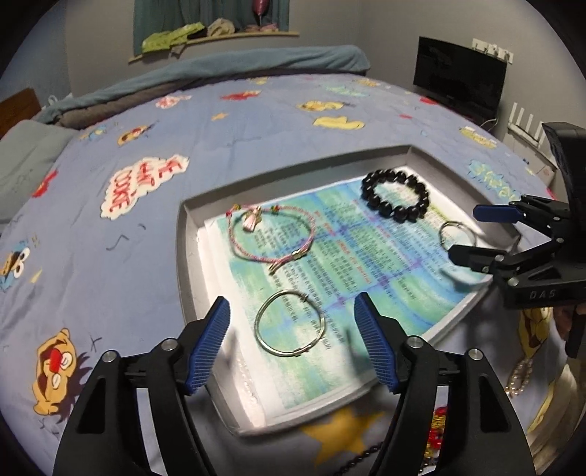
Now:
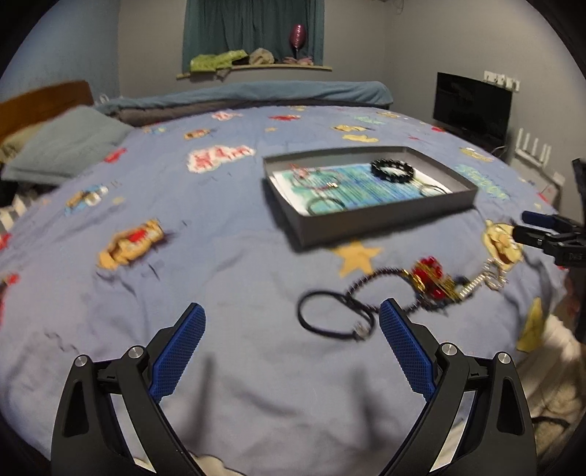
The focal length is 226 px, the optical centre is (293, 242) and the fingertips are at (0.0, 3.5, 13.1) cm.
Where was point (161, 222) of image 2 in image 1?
[71, 336]
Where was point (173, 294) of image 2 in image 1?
out of view
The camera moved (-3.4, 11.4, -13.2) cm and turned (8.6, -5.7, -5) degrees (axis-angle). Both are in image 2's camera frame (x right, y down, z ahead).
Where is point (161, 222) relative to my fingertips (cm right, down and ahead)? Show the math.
Same point in image 1: (71, 336)
Lens distortion: too large to triangulate
Estimated depth ≈ 26.0 cm
Right of the camera ≈ -17.3 cm
Down from the camera ≈ -2.5 cm
Offset = (right, down, depth) - fingertips = (-17.3, -2.5, 26.0) - (0.0, 3.5, 13.1) = (-17.3, -6.0, 12.9) cm
Would closing now pinch that exact spot? no
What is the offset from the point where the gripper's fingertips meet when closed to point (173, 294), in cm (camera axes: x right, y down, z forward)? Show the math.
Same point in image 1: out of view, so can't triangulate
Estimated depth ≈ 16.5 cm
Right of the camera ≈ -9.9 cm
Down from the camera ≈ 4.4 cm
Offset = (right, down, depth) - fingertips = (-9.9, 4.4, 16.5) - (0.0, 3.5, 13.1) = (-9.9, 0.9, 3.4) cm
Would closing now pinch that exact spot? no
